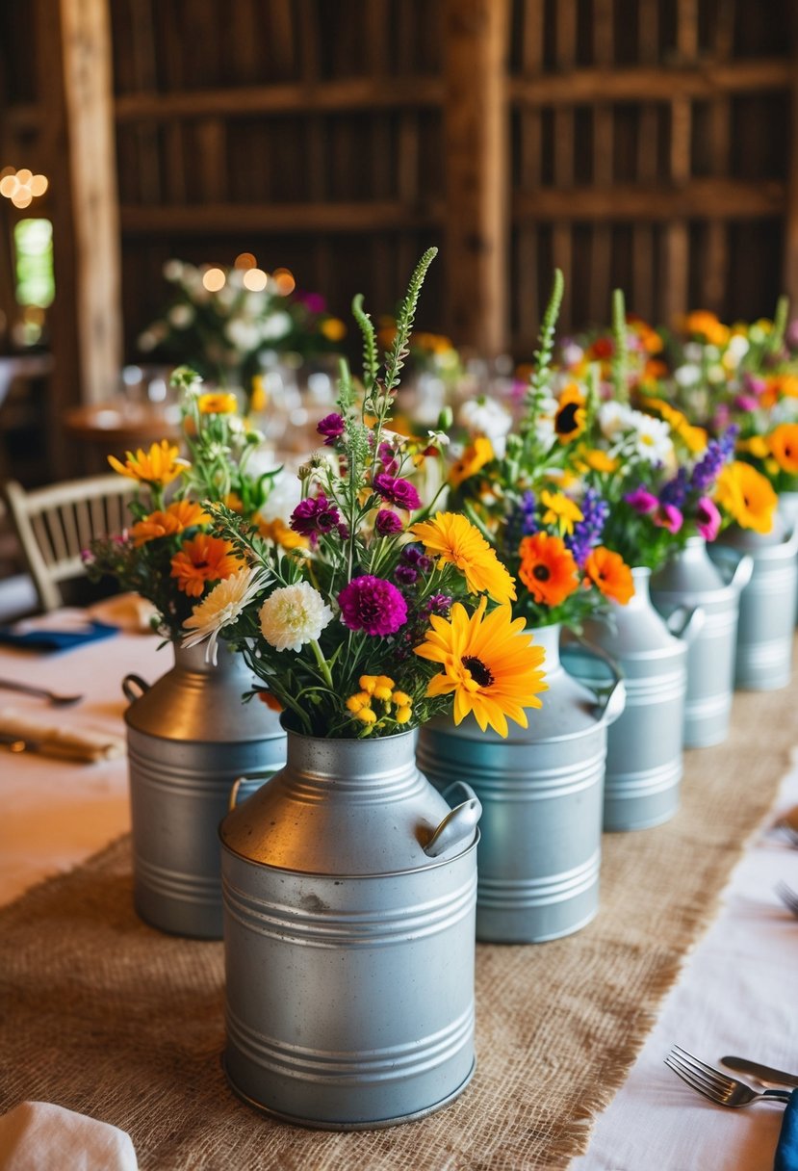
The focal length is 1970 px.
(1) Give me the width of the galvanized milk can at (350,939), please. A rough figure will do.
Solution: 138 mm
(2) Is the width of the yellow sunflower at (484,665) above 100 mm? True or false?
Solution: false
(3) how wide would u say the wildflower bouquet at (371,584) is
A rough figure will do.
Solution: 238 mm
